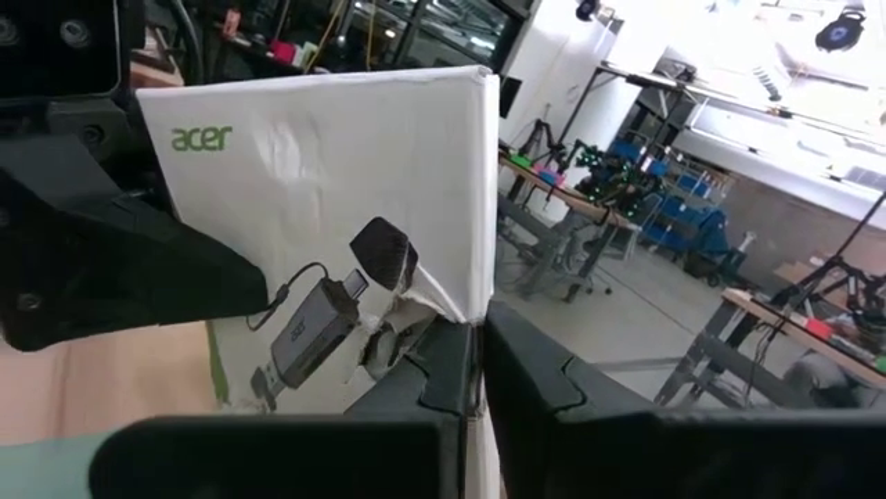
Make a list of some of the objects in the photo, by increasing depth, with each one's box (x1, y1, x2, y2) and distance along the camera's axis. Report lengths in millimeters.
red object: [806, 319, 833, 341], 2387 mm
wooden table: [655, 288, 886, 409], 2561 mm
red object: [270, 40, 296, 64], 3439 mm
black headphones: [815, 8, 865, 51], 4077 mm

